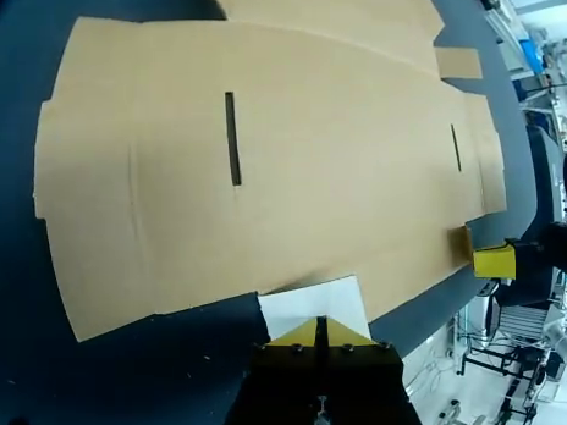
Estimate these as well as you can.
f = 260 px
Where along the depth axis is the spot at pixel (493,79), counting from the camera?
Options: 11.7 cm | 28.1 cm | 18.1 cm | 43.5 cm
28.1 cm
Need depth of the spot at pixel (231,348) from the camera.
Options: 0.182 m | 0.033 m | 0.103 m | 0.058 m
0.103 m
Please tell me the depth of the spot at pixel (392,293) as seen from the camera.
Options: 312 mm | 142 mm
142 mm
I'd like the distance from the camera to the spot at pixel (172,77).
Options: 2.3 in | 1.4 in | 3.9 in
3.9 in
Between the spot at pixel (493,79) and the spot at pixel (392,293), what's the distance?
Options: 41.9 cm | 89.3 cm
41.9 cm
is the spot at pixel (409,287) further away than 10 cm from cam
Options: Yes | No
Yes
